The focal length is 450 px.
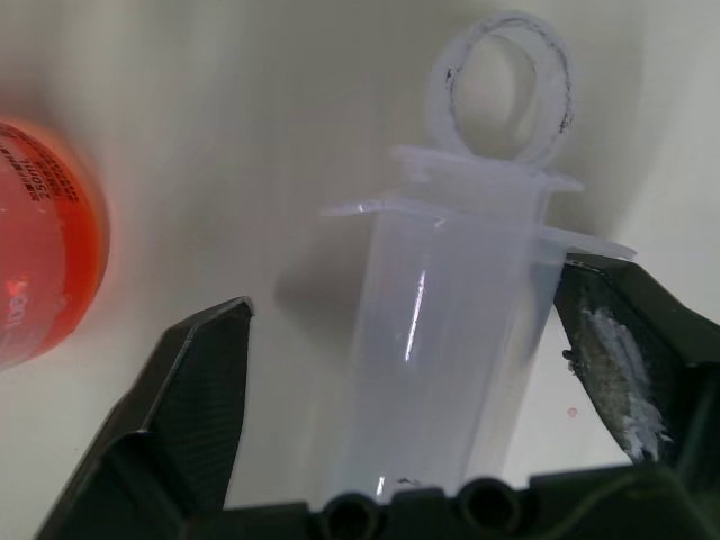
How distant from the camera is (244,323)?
0.324 feet

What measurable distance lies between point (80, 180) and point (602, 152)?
0.12 meters

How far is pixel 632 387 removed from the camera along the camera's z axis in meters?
0.07

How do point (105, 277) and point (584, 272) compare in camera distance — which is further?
point (105, 277)

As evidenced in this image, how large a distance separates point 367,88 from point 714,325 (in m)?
0.07

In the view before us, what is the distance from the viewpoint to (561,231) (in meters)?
0.09

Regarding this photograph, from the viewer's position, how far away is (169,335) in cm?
7.6

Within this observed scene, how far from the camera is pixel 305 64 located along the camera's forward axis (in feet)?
0.32

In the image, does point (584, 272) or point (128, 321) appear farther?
point (128, 321)

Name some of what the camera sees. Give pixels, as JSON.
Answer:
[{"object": "clear barrel", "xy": [450, 336]}]

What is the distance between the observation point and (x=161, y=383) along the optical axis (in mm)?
66

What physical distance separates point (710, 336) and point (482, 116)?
57 millimetres

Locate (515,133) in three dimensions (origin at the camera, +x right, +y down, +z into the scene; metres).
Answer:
(0.035, -0.030, 0.095)

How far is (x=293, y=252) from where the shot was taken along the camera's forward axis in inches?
4.07

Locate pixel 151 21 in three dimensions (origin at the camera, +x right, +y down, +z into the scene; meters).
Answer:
(-0.048, -0.058, 0.101)

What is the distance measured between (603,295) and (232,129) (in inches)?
3.34

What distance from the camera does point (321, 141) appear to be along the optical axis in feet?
0.33
